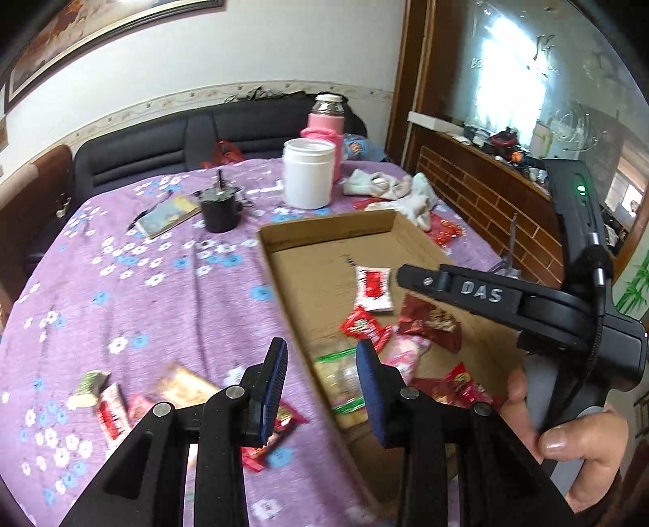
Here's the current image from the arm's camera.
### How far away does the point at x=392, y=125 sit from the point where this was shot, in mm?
1332 mm

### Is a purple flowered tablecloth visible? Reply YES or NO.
YES

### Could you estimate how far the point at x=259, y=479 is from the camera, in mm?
138 mm

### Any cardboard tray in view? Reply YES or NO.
YES

